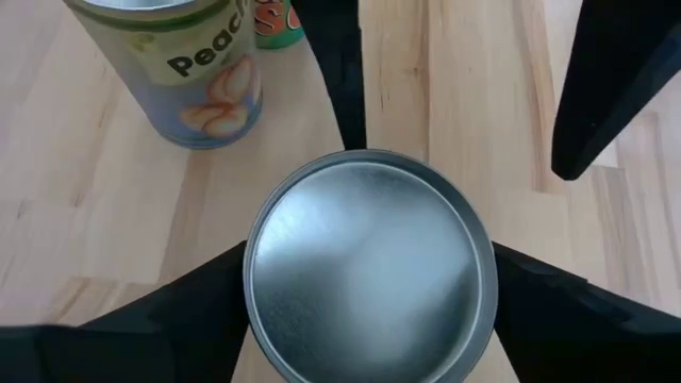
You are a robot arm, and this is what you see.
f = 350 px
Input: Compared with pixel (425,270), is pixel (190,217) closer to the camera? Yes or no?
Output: no
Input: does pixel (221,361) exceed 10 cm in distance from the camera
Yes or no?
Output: no
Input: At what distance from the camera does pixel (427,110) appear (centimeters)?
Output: Approximately 22.3 cm.
